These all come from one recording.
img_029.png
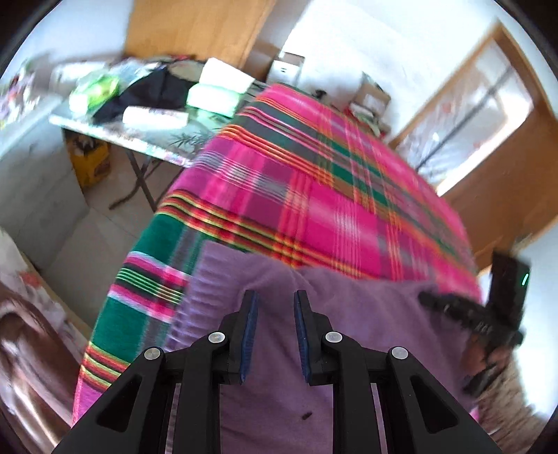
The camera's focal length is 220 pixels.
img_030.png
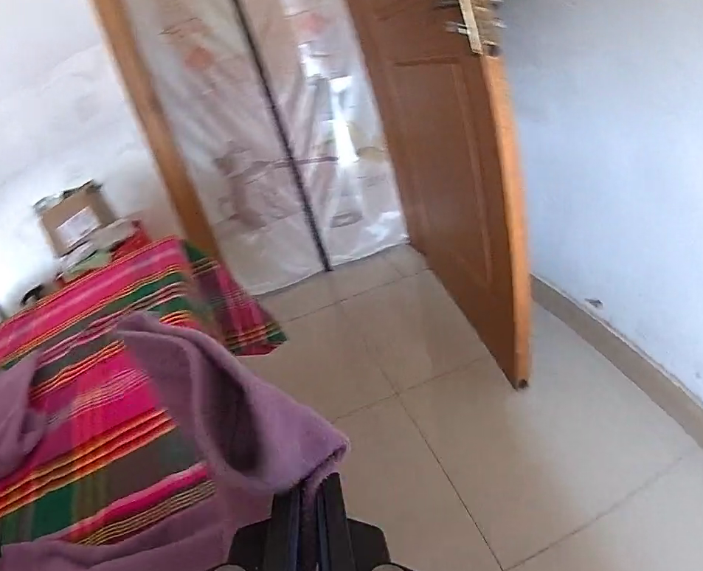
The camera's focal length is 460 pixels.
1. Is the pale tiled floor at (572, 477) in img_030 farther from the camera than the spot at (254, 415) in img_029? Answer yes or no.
Yes
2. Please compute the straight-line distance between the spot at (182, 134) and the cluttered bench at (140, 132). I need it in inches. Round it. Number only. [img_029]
4
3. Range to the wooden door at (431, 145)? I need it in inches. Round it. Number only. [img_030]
50
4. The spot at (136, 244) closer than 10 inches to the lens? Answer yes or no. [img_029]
Yes
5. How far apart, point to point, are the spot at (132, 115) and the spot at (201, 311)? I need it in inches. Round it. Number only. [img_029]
18
